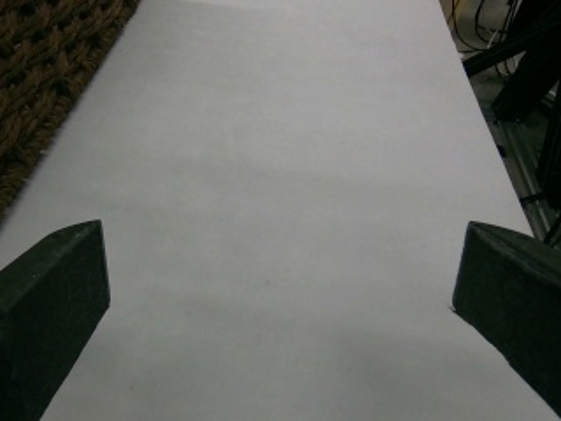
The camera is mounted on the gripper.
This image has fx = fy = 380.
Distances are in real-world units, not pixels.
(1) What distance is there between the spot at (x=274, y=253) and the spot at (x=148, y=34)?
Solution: roughly 18.7 centimeters
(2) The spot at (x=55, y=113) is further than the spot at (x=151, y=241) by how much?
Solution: roughly 2.5 centimeters
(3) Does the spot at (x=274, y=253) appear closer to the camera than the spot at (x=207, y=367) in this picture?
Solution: nope
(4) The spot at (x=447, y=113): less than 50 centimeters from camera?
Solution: yep
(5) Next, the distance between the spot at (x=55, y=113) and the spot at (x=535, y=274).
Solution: roughly 19.8 centimeters
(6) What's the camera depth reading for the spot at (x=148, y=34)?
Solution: roughly 25.1 centimeters
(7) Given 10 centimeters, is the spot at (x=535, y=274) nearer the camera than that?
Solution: yep
